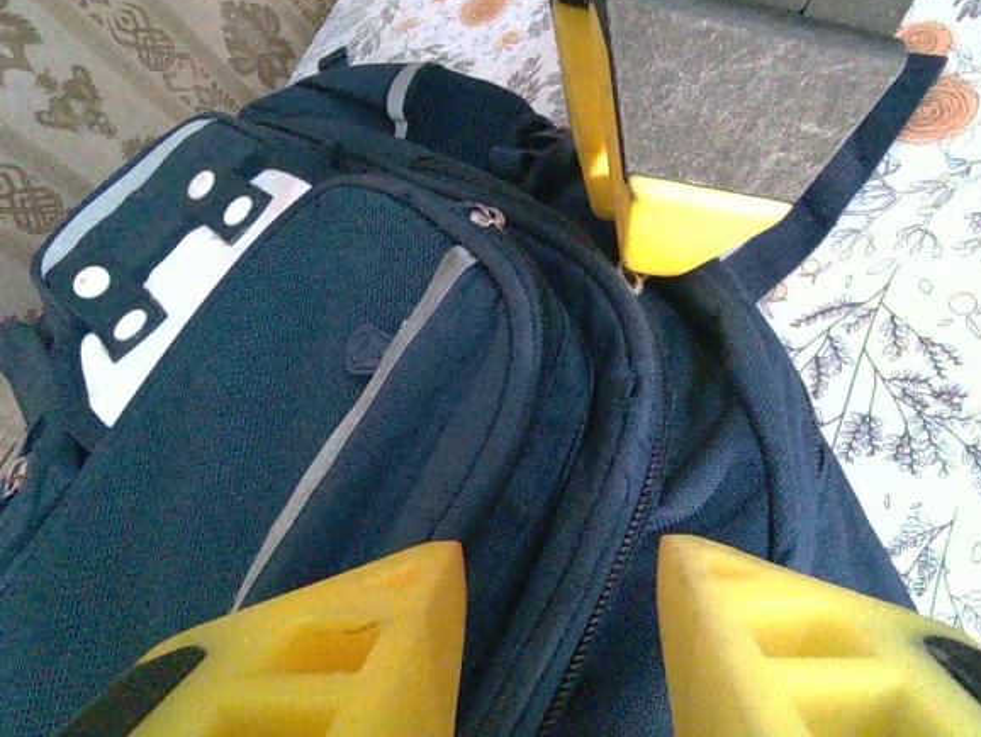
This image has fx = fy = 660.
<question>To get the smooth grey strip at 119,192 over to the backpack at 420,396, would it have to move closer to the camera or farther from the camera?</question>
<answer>closer</answer>
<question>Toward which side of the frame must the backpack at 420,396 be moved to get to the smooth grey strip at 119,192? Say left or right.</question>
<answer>left</answer>
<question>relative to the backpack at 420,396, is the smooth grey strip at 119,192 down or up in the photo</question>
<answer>up</answer>
